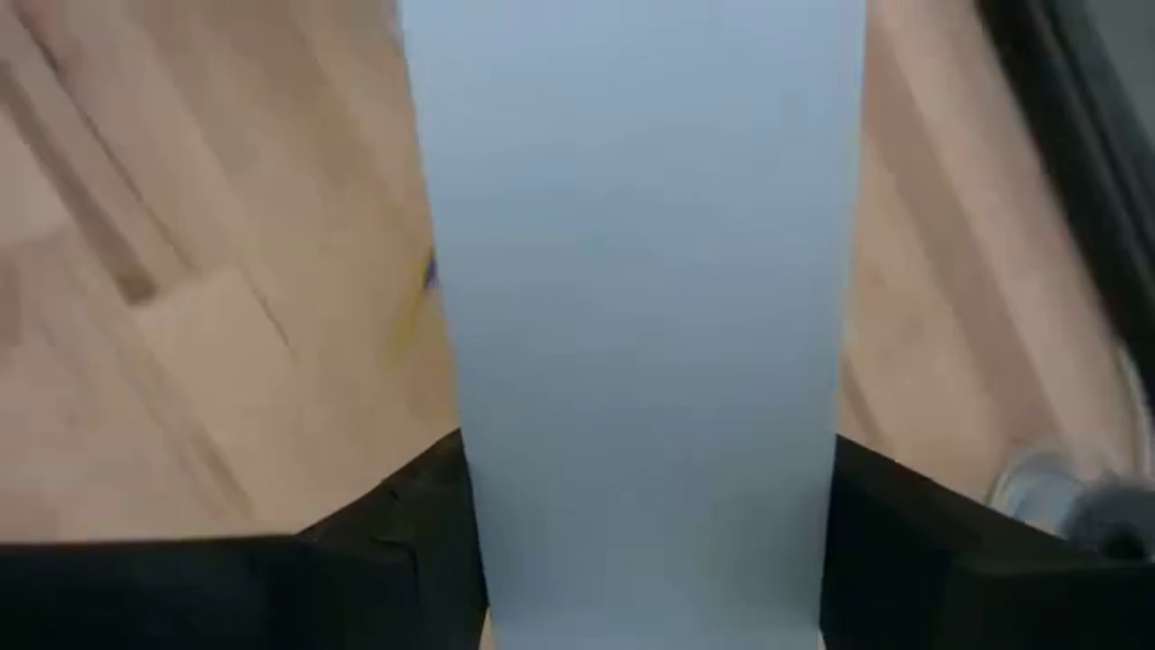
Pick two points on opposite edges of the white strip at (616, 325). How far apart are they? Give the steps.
Physical span ~ 4.6 cm
Edge pixels: (452, 325), (838, 325)
Apparent span = 838 - 452 = 386 px
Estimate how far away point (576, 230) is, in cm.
6.6
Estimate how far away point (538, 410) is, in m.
0.073
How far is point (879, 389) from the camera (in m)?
0.244
